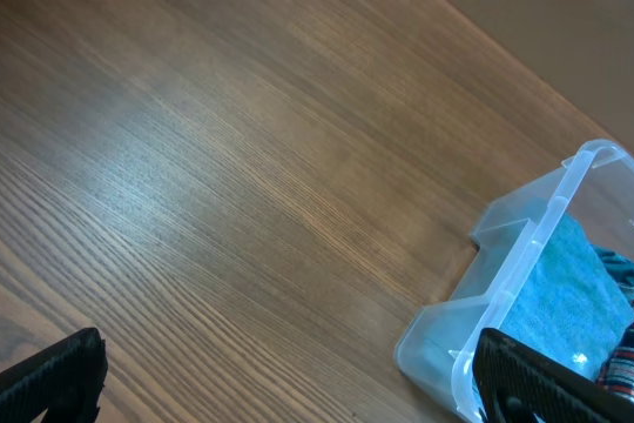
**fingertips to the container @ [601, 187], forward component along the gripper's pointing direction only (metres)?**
The container @ [601, 187]: 0.264 m.

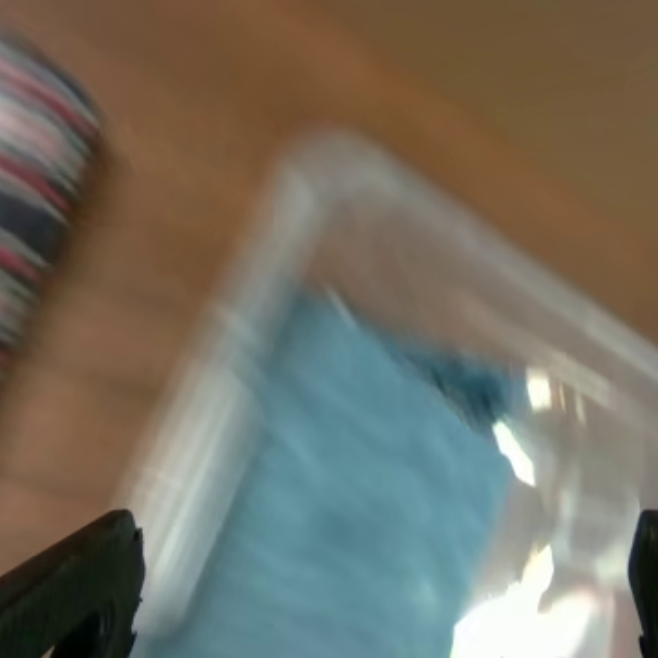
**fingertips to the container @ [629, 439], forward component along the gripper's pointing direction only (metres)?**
The container @ [629, 439]: 0.321 m.

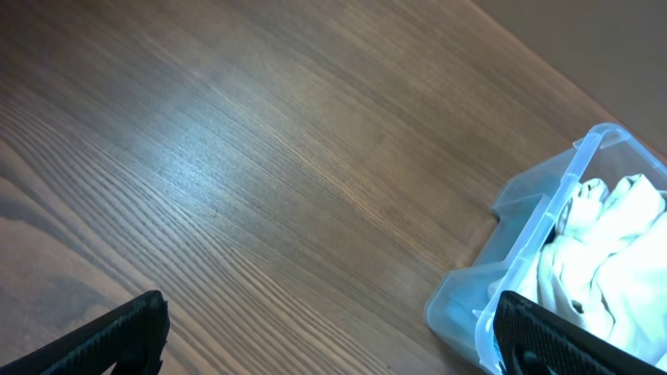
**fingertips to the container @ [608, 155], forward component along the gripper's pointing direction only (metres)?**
The container @ [608, 155]: 0.260 m.

